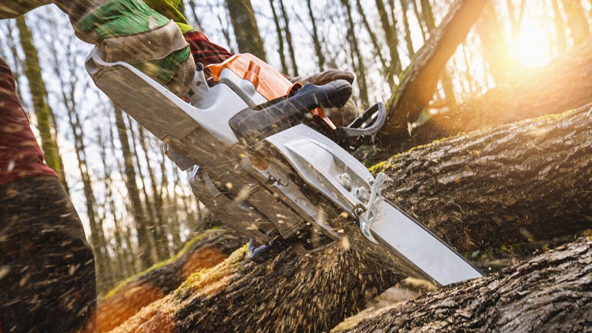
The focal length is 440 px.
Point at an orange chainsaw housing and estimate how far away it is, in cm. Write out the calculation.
Position in the image: (262, 79)
Edges: (210, 65), (335, 126)
Span in the image = √((335 - 210)² + (126 - 65)²) = 139 px
Real span ≈ 19.9 cm
Depth = focal length · real span / span in the image = 440 · 19.9 / 139 = 63.0 cm
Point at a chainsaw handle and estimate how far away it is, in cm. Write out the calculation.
Position in the image: (289, 110)
Edges: (233, 131), (350, 86)
Span in the image = √((350 - 233)² + (131 - 86)²) = 125 px
Real span ≈ 17.1 cm
Depth = focal length · real span / span in the image = 440 · 17.1 / 125 = 60.2 cm
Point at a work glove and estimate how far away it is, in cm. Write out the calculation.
Position in the image: (334, 113)
Edges: (318, 73), (351, 121)
Span in the image = √((351 - 318)² + (121 - 73)²) = 58 px
Real span ≈ 9.1 cm
Depth = focal length · real span / span in the image = 440 · 9.1 / 58 = 69.0 cm
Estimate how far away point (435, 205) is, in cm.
76.2
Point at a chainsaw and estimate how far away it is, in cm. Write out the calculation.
Position in the image: (278, 158)
Edges: (92, 54), (479, 274)
Span in the image = √((479 - 92)² + (274 - 54)²) = 445 px
Real span ≈ 59.8 cm
Depth = focal length · real span / span in the image = 440 · 59.8 / 445 = 59.1 cm
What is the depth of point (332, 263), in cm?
74.7
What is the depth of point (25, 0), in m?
0.51
